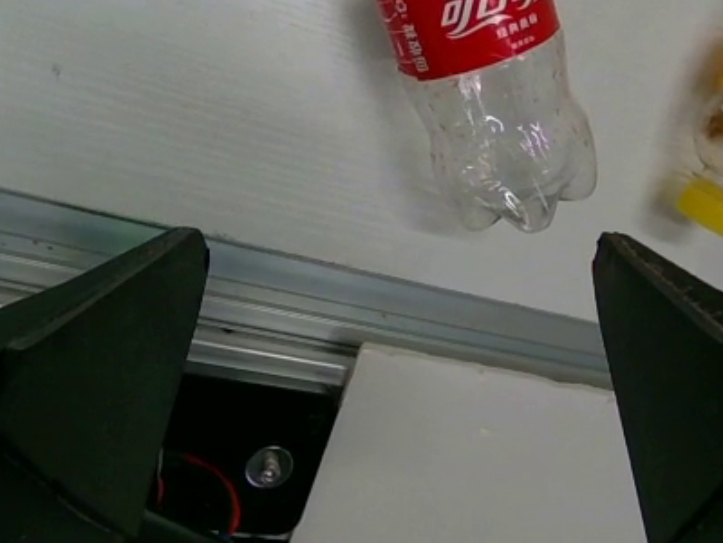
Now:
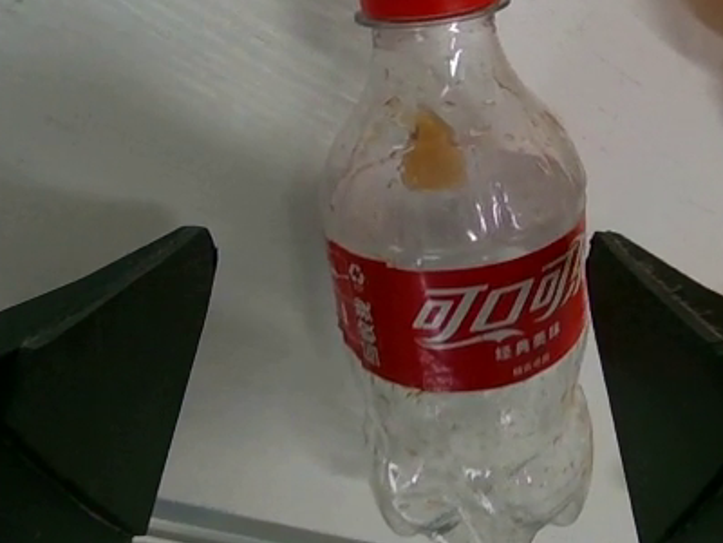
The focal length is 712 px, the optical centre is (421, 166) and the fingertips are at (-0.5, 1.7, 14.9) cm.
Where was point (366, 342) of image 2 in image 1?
[416, 57]
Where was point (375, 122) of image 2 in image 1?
out of view
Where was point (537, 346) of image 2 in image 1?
[523, 28]
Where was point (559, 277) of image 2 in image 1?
out of view
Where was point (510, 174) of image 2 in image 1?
out of view
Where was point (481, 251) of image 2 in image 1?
out of view
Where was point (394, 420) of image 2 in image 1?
[446, 112]
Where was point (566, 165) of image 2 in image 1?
out of view
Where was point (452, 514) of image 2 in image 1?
[500, 183]
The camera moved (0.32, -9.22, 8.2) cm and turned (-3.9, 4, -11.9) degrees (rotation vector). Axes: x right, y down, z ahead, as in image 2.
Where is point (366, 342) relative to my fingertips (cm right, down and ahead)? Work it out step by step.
In image 1: (416, 57)
Lens distortion: small
With the camera's turn undone = (416, 57) rotated by (3.9, -4, 11.9) degrees = (394, 3)
Disparity in y = 3 - 342 = -339 px
Pixels from centre = 3 - 166 = -163 px
Depth = (focal length * move down - pixels from centre * move ahead) / disparity = (712 * (-9.22) - (-163) * 8.2) / (-339) = (-6564.64 - (-1336.6)) / (-339) = -5228.04 / (-339) = 15.4 cm
Right of the camera = (x - centre x) * depth / focal length = (366 - 421) * 15.4 / 712 = -1.2 cm
Down from the camera = (y - centre y) * depth / focal length = (342 - 166) * 15.4 / 712 = 3.8 cm
From the fingertips = (right, down, depth) - fingertips = (-1.2, 3.8, 15.4) - (-0.5, 1.7, 14.9) = (-0.7, 2.1, 0.5) cm
If I closed now, would that point be between the fingertips? maybe
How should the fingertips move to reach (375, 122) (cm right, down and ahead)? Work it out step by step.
In image 1: out of view, so can't triangulate
Depth by eye: about 14.9 cm
Right of the camera = (x - centre x) * depth / focal length = (375 - 421) * 14.9 / 712 = -1.0 cm
Down from the camera = (y - centre y) * depth / focal length = (122 - 166) * 14.9 / 712 = -0.9 cm
From the fingertips = (right, down, depth) - fingertips = (-1.0, -0.9, 14.9) - (-0.5, 1.7, 14.9) = (-0.5, -2.6, 0.0) cm
If I closed now, would that point be between the fingertips? no
